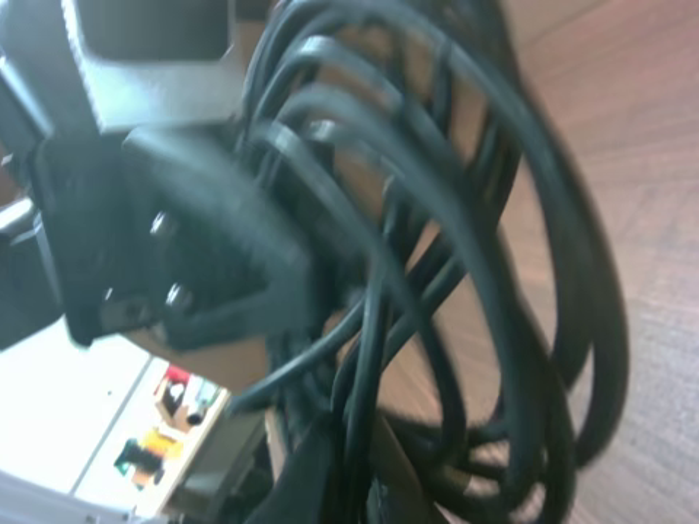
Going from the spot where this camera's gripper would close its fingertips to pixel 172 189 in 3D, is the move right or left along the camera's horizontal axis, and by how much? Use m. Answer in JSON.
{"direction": "left", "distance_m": 0.044}

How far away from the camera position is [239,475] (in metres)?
2.15

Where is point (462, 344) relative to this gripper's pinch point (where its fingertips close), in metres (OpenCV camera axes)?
(0.112, 0.048, 0.376)

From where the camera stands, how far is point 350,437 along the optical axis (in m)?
0.08

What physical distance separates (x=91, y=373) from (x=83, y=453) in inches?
14.86

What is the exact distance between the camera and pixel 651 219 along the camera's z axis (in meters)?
0.34

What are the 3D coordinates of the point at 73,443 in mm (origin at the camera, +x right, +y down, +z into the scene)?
(-1297, 853, 2215)

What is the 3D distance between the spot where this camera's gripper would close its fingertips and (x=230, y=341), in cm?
4.1

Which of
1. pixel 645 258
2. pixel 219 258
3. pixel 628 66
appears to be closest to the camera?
pixel 219 258

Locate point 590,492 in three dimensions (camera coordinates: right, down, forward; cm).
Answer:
(14.3, 13.7, 27.8)

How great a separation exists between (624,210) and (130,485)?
2514 mm

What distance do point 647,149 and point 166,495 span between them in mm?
2126

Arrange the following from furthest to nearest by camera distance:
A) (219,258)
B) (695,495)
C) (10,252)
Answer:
(695,495)
(10,252)
(219,258)

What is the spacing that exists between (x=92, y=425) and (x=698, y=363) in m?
2.54

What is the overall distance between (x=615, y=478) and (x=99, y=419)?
247.1 centimetres

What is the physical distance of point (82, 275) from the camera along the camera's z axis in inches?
5.58

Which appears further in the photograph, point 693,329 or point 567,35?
point 567,35

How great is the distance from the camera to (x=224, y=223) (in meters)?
0.10

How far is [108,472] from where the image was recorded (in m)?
2.25

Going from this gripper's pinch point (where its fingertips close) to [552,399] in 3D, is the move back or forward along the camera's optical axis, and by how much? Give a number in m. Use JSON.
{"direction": "back", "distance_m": 0.026}

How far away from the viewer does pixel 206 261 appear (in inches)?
5.04

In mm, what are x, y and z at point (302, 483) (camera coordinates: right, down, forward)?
(-6, 30, 63)

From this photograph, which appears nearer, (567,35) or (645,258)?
(645,258)

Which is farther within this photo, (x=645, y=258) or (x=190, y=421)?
(x=190, y=421)

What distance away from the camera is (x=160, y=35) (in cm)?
13.3

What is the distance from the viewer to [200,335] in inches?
5.01
